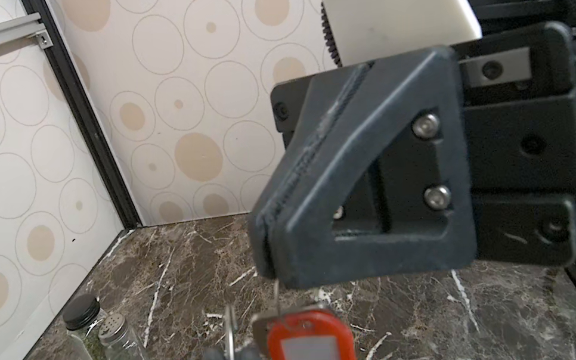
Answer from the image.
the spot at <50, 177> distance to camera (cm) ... 70
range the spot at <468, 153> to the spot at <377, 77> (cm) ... 4
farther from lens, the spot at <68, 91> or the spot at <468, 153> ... spot at <68, 91>
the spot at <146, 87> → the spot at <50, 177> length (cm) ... 24
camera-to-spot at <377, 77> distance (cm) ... 12
